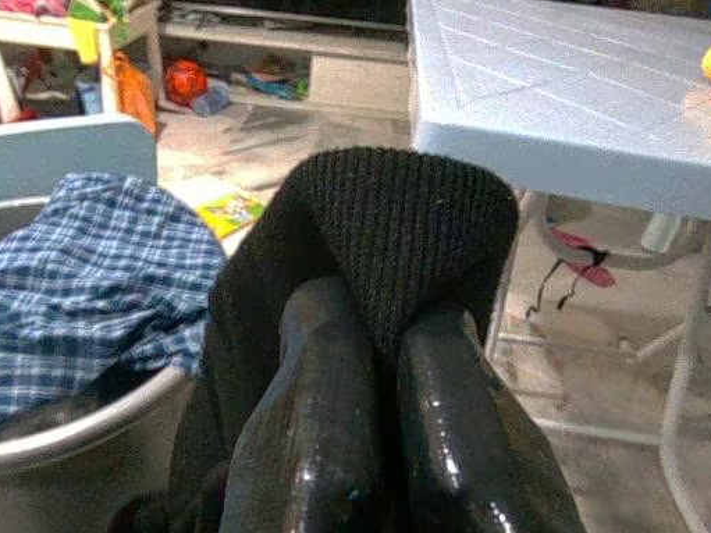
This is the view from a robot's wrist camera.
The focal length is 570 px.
- camera-nearest of the point at (635, 380) and the point at (413, 277): the point at (413, 277)
- distance between the point at (413, 277) and the point at (188, 326): 344mm
- est. distance the point at (635, 380) to the point at (450, 20): 943mm
